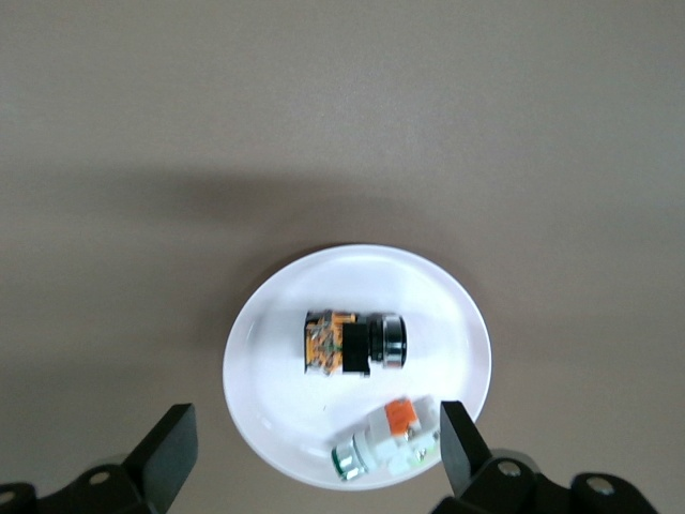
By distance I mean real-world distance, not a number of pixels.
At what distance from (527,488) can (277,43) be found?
0.833ft

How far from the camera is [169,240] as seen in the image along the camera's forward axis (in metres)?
0.274

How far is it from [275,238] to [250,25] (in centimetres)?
13.0

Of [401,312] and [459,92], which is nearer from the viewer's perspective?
[459,92]

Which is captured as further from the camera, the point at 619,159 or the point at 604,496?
the point at 619,159

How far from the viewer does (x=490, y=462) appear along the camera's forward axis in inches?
4.30

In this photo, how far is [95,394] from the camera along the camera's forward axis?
29.6cm

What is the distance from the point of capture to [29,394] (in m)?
0.292

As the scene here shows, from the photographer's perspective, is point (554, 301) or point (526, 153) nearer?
point (526, 153)

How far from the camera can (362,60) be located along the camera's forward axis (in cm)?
25.4

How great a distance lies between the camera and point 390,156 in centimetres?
26.9

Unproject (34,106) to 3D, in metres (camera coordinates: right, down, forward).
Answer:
(-0.189, -0.092, 0.250)

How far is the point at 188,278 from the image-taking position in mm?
281

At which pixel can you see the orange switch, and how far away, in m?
(352,344), 0.268 m

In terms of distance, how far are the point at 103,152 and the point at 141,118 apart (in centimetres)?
3.3

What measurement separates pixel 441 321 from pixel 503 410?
9.5cm

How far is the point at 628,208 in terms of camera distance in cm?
28.7

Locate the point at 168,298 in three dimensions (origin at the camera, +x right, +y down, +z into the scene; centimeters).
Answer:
(-12.1, 2.7, 28.3)
